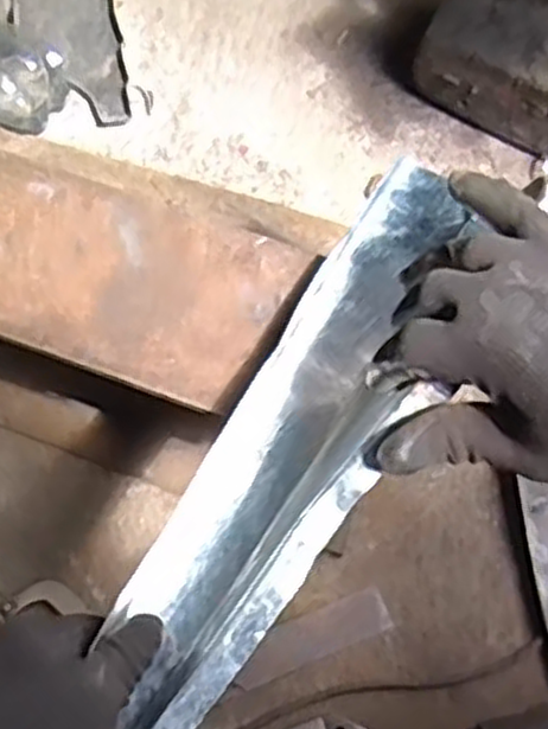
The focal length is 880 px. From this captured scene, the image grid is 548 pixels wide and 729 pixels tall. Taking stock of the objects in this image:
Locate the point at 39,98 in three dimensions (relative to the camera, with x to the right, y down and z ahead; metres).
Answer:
(-0.227, -0.256, 0.874)

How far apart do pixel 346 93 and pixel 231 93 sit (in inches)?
4.73

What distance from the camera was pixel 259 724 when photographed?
67.6 cm

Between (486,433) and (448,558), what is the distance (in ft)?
1.265

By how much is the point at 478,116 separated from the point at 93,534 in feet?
1.819

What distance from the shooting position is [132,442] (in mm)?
779

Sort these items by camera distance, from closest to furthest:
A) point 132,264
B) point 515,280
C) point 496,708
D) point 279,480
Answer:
point 515,280 < point 279,480 < point 132,264 < point 496,708

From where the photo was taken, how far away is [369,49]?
966mm

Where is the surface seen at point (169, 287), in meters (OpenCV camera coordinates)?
(-0.066, -0.048, 0.561)

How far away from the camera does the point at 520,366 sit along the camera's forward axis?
0.359 m

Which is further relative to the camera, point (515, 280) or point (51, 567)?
point (51, 567)

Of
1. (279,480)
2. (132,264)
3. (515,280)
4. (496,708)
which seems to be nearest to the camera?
(515,280)

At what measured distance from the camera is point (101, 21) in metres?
0.974

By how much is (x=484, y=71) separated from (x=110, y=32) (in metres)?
0.397

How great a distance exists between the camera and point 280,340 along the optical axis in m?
0.546

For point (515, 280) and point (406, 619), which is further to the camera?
point (406, 619)

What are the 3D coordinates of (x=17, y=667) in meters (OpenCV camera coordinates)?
(-0.112, 0.133, 0.378)

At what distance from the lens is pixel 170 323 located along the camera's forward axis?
1.799 feet

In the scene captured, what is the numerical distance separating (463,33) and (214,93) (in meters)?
0.259

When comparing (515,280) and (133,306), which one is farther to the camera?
(133,306)

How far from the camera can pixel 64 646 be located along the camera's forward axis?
1.361 feet

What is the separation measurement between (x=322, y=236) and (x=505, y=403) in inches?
18.64

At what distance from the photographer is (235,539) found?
489mm
